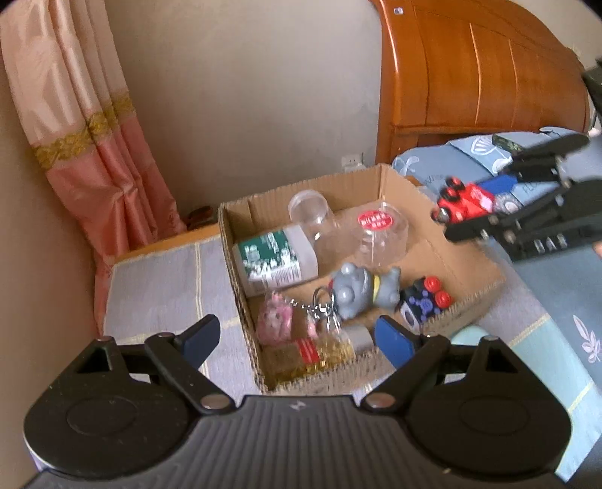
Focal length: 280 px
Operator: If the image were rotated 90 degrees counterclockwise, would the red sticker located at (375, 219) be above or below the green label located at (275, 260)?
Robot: above
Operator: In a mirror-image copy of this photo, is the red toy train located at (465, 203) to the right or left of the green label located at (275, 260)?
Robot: left
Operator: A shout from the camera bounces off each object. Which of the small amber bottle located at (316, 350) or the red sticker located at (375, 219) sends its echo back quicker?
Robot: the small amber bottle
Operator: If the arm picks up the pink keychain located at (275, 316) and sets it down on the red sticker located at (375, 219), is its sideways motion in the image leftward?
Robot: no
